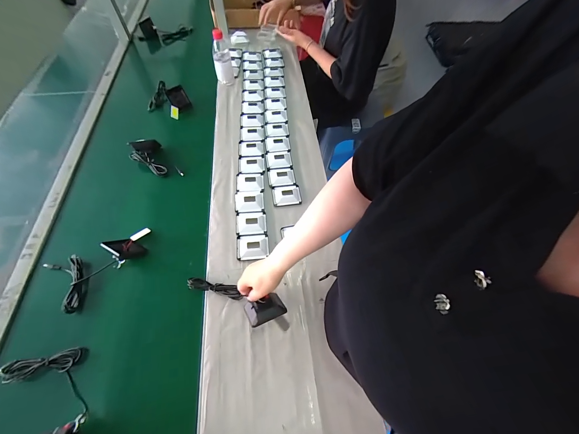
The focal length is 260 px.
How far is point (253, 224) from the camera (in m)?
0.671
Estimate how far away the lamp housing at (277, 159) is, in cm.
79.3
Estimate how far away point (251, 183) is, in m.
0.729
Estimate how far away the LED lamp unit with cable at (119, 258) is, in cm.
60.8
